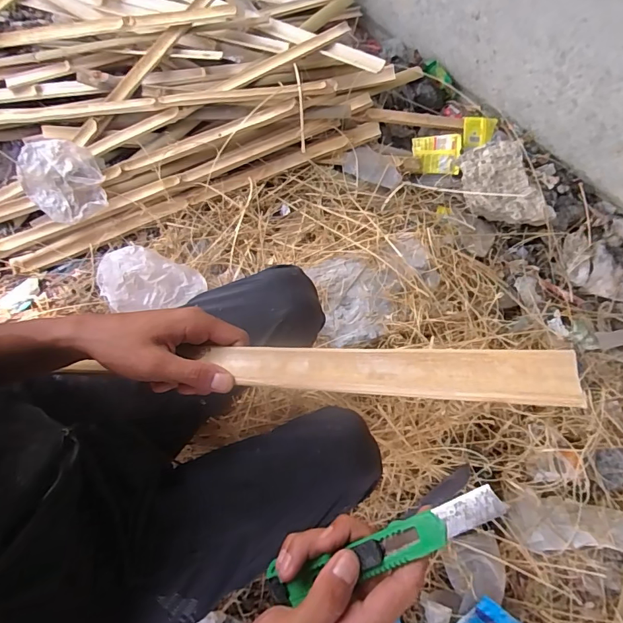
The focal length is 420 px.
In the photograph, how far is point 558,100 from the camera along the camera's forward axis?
38.33 inches

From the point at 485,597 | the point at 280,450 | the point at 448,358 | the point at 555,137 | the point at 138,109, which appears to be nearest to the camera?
the point at 448,358

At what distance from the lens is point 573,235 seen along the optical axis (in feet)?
3.311

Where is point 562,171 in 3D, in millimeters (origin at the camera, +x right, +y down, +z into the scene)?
(633, -354, 1065)

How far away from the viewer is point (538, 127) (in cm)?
104.9

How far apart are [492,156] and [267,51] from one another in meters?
0.592

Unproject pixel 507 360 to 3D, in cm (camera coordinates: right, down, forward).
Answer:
(12.8, 3.2, 27.9)

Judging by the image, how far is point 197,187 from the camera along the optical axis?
948 millimetres

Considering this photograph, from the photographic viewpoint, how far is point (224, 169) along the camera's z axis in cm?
96.2

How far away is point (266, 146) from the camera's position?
0.985 metres

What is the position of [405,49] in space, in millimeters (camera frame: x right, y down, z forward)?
(255, -714, 1135)

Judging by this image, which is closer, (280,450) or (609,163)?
(280,450)

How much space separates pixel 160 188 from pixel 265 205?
23.8 centimetres

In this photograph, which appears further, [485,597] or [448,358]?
[485,597]

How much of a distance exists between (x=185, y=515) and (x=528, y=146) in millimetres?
1127

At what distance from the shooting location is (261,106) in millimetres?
951

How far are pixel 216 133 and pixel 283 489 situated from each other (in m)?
0.779

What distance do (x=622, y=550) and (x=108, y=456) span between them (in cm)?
91.6

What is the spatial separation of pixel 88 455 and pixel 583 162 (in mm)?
1202

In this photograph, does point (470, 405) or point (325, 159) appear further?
point (325, 159)

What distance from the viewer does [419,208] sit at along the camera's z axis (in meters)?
1.033

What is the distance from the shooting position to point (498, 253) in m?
1.022

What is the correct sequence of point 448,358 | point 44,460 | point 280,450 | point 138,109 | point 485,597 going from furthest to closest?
1. point 138,109
2. point 485,597
3. point 280,450
4. point 44,460
5. point 448,358
